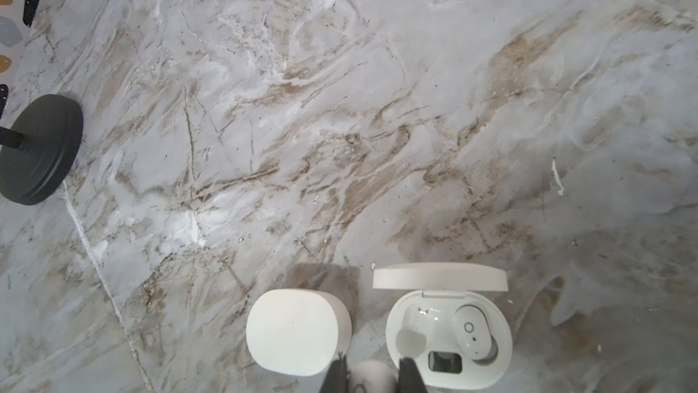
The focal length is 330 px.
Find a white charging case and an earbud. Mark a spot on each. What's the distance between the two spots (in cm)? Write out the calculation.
White charging case: at (420, 334), depth ≈ 16.2 cm
Earbud: at (469, 323), depth ≈ 15.2 cm
Gap across the image ≈ 2.3 cm
Depth gap = 16.2 - 15.2 = 1.0 cm
Distance = √(gap across the image² + depth gap²) = √(2.3² + 1.0²) = 2.5 cm
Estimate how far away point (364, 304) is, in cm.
19.4
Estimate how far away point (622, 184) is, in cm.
16.2
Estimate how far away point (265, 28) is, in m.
0.284
